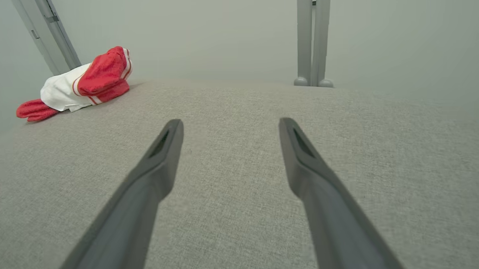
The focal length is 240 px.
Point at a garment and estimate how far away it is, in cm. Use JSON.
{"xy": [92, 84], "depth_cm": 44.3}
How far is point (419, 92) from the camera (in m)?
0.59
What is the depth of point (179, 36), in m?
0.81
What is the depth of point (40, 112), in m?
0.47
